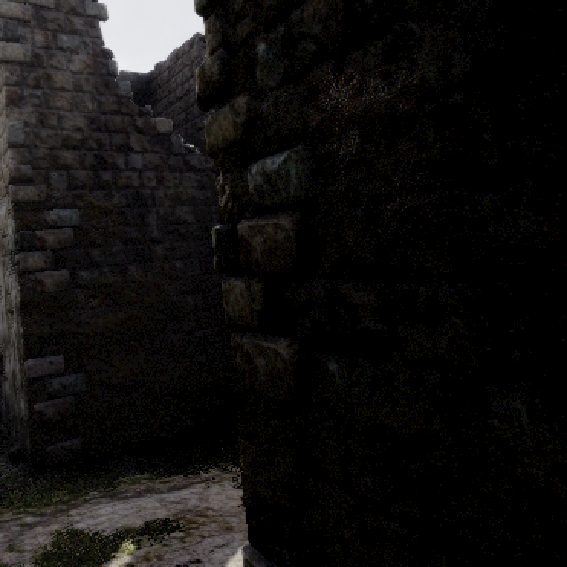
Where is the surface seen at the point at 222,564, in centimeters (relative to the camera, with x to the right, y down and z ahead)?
(-81, 345, 648)

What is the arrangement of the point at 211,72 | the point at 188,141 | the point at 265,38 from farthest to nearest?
the point at 188,141 → the point at 211,72 → the point at 265,38

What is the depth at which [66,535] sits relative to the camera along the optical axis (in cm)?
694

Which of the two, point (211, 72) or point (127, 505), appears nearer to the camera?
point (211, 72)

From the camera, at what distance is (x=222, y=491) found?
877cm

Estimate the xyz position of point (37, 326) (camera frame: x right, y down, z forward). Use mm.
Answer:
(-4861, 796, 9364)

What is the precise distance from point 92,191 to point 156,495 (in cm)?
598

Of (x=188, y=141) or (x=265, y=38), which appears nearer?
(x=265, y=38)

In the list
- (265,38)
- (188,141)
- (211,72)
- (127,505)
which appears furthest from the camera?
(188,141)

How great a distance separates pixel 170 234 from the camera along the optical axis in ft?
36.4

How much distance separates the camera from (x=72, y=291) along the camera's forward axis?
9757 mm

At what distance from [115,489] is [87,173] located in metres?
6.10

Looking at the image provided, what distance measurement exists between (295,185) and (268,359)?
1.23 metres

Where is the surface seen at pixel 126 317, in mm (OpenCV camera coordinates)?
(-3454, 672, 10479)

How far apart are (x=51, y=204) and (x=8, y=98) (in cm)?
220

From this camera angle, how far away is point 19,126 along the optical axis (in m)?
8.96

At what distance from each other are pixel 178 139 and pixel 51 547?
817 cm

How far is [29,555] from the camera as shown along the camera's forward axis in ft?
21.6

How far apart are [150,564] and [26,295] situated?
5429 mm

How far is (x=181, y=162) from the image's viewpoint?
11.2 metres

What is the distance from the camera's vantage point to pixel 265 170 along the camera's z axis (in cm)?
318

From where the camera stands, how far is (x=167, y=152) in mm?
10977
